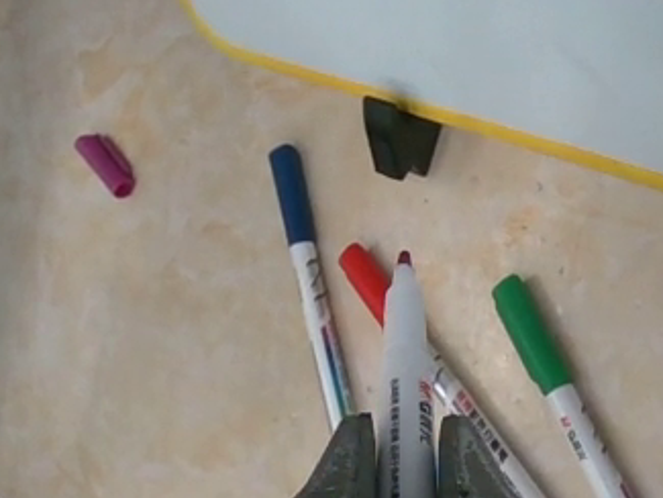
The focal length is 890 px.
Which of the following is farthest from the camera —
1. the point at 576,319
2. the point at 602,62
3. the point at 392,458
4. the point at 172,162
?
the point at 172,162

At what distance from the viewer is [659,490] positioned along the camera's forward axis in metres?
0.265

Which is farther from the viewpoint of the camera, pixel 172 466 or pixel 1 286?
pixel 1 286

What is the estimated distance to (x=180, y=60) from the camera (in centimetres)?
43.1

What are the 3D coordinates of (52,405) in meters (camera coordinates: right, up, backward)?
(-0.146, -0.083, -0.484)

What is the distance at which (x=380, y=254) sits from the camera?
13.61 inches

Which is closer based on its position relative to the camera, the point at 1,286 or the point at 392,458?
the point at 392,458

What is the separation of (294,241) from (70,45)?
206 millimetres

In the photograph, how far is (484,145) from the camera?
31.8 centimetres

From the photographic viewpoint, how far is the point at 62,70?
49.4 cm

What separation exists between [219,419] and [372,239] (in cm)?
11.5

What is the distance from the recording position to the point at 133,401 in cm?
43.8

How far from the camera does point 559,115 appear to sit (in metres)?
0.251

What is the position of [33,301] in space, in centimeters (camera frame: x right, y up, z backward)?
(-15.9, -2.9, -49.9)

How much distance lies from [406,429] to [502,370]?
0.190 meters

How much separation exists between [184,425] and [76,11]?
22.8 centimetres

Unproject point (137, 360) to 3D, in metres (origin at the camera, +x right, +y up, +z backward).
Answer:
(-0.092, -0.054, -0.439)

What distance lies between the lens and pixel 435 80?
0.905 ft

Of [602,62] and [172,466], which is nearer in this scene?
[602,62]

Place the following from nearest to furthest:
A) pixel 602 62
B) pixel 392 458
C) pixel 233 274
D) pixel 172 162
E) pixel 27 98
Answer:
pixel 392 458 < pixel 602 62 < pixel 233 274 < pixel 172 162 < pixel 27 98

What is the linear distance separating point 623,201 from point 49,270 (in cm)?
32.3

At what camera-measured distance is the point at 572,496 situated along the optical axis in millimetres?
284

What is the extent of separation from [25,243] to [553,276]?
322mm
